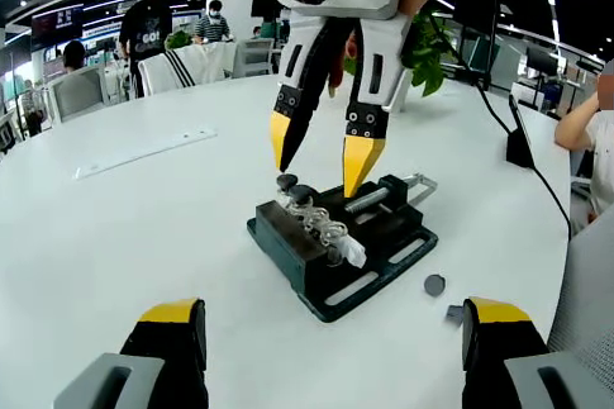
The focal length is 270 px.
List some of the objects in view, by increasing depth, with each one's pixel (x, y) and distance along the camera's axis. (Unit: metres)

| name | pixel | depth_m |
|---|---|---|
| small gray block | [455, 313] | 0.174 |
| small gray block | [434, 284] | 0.201 |
| white ruler | [187, 137] | 0.465 |
| green potted plant | [177, 39] | 2.277 |
| gray mesh chair | [252, 57] | 2.644 |

